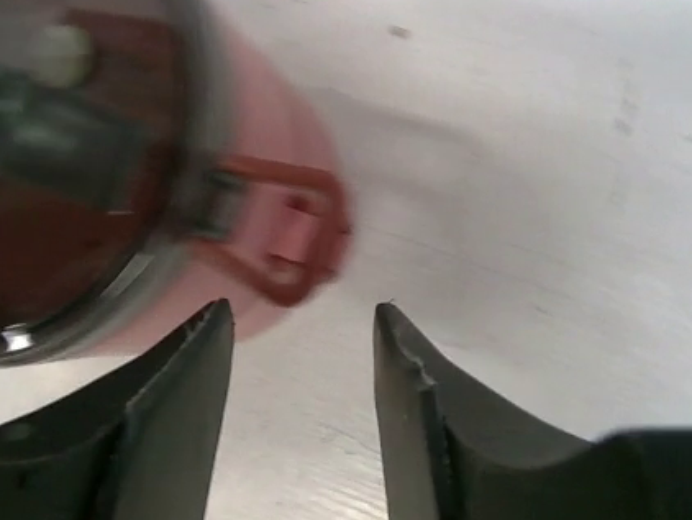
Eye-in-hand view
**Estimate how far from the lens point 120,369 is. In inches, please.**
4.0 inches, roughly.

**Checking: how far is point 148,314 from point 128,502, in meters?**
Looks like 0.117 meters.

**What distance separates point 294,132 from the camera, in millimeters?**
257 millimeters from the camera.

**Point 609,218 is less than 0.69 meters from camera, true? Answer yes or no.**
Yes.

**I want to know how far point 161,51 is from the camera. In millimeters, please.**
I'd estimate 179 millimeters.

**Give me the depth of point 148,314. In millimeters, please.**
Depth: 183 millimeters.

